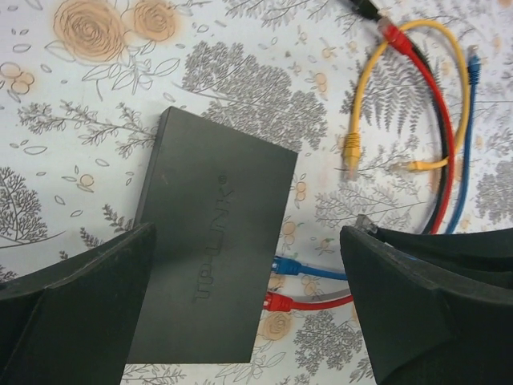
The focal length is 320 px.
The yellow plug at <351, 148> would end up on which side, right or left, if the picture were turned through 360°?
right
Where should a highlight box go to cover the yellow plug at <351, 148>, left or right?
right
Is less or more of the red plug at <390, 32> found on the photo's right half than on its left half?
more
